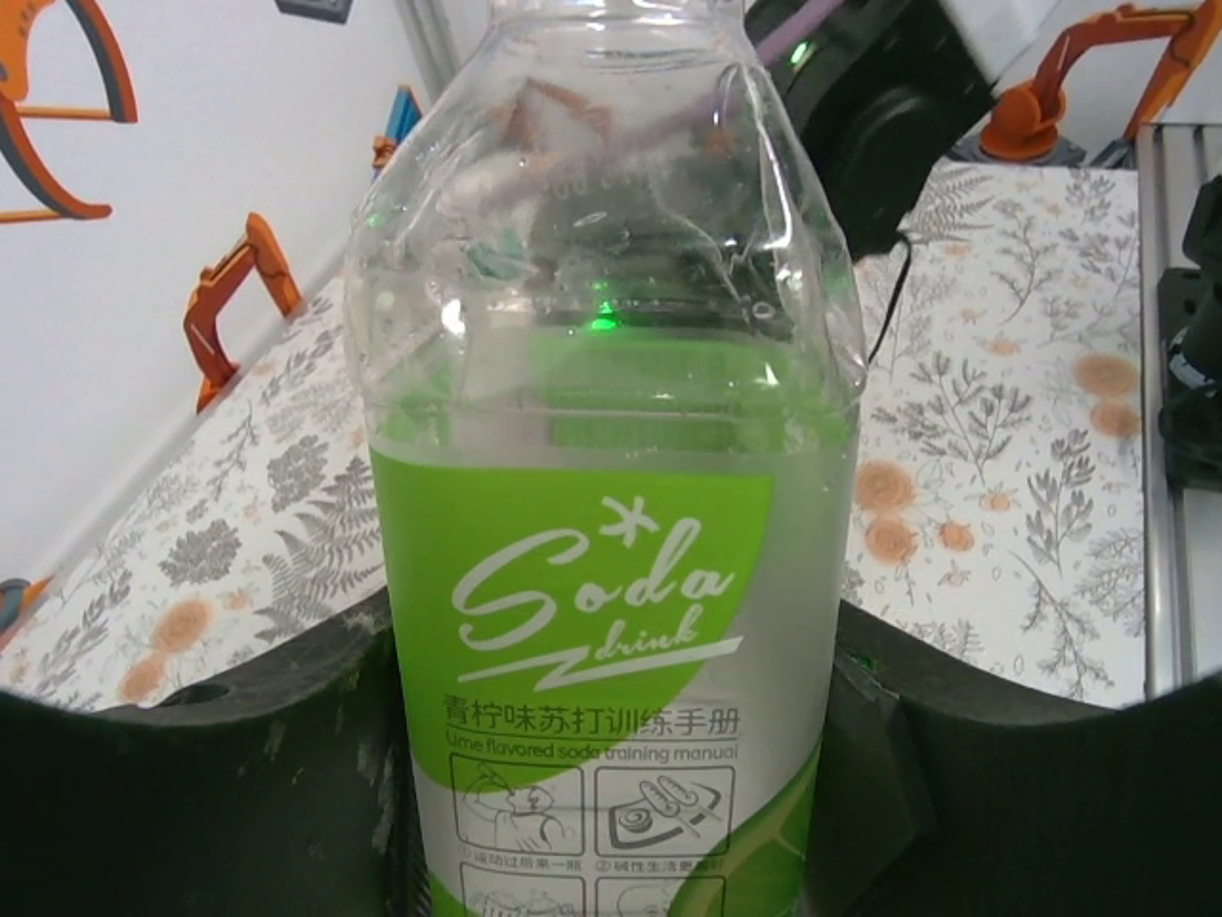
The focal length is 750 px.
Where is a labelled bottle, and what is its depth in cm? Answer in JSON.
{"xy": [611, 478], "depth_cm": 6.8}
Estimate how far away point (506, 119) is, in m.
0.075
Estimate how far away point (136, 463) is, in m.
0.650
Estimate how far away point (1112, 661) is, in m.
0.392
